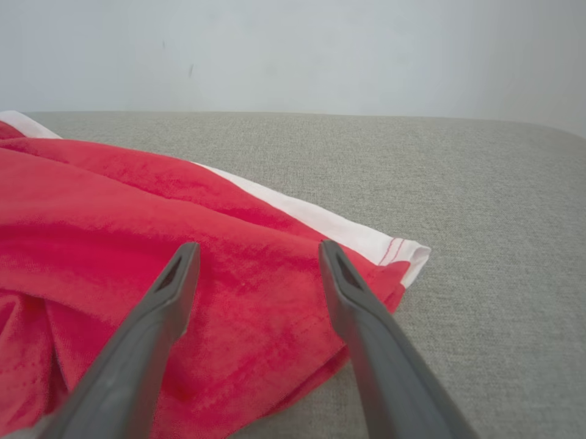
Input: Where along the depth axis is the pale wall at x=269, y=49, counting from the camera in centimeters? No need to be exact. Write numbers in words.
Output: Forty-three centimetres
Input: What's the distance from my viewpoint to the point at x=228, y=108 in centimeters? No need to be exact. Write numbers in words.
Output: Forty-eight centimetres
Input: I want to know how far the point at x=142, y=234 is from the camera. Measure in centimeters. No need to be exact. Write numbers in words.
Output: Twelve centimetres
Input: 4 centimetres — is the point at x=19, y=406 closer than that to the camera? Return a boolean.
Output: False
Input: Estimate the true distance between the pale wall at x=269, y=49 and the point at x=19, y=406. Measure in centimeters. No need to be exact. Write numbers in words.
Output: Forty-six centimetres
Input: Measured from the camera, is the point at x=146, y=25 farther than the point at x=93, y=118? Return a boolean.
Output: True
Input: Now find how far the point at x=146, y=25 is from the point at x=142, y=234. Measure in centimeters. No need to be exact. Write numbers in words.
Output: Forty-three centimetres
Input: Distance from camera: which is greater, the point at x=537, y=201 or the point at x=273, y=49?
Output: The point at x=273, y=49
